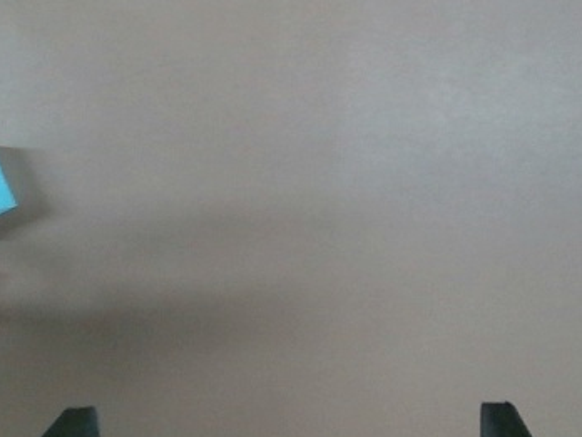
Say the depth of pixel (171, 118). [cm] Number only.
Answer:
55.9
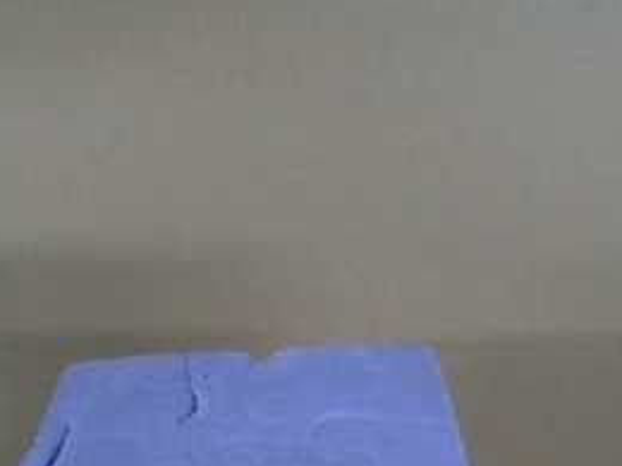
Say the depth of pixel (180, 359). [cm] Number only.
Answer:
15.5
